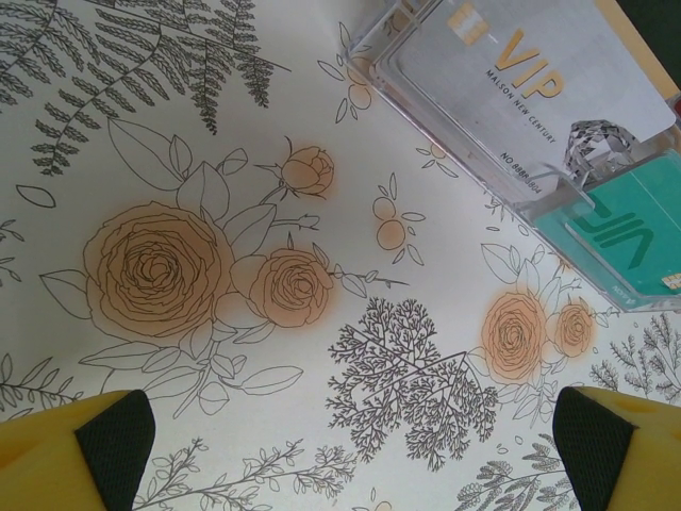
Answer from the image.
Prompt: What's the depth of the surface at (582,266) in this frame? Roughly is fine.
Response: Relative to the camera, the surface at (582,266) sits at a depth of 20 cm.

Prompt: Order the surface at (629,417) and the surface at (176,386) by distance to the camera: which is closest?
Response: Out of the surface at (629,417) and the surface at (176,386), closest to the camera is the surface at (629,417).

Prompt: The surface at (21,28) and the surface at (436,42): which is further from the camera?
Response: From the camera's viewpoint, the farther of the surface at (21,28) and the surface at (436,42) is the surface at (436,42).

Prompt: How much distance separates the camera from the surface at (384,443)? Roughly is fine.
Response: In this image, the depth of the surface at (384,443) is roughly 15 cm.

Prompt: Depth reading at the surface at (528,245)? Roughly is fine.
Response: The distance from the camera to the surface at (528,245) comes out to 19 cm.

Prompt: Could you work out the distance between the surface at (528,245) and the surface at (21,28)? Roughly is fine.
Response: Going straight from the surface at (528,245) to the surface at (21,28) covers 19 cm.

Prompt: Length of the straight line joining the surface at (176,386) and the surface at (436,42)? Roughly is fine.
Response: The actual distance between the surface at (176,386) and the surface at (436,42) is close to 14 cm.

